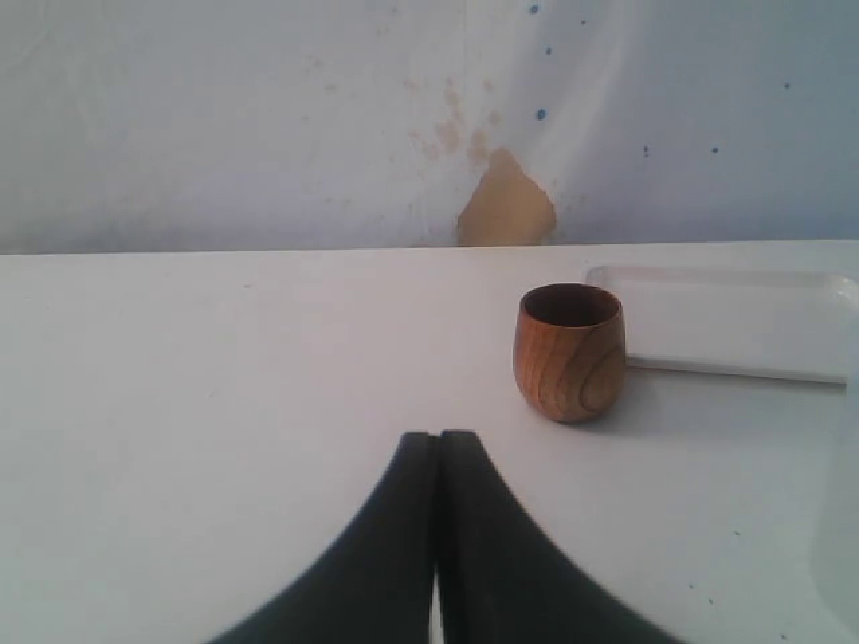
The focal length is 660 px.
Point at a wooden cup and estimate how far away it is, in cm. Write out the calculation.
Location: (571, 352)
Edges: (569, 283), (569, 423)
Apparent span = 423 - 283 = 140 px
True span ≈ 9.2 cm
Distance = focal length · true span / apparent span = 660 · 9.2 / 140 = 43.4 cm
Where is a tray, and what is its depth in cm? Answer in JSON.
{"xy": [732, 324], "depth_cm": 53.2}
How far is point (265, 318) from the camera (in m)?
0.58
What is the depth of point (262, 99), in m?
0.65
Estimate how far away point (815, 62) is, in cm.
59.8
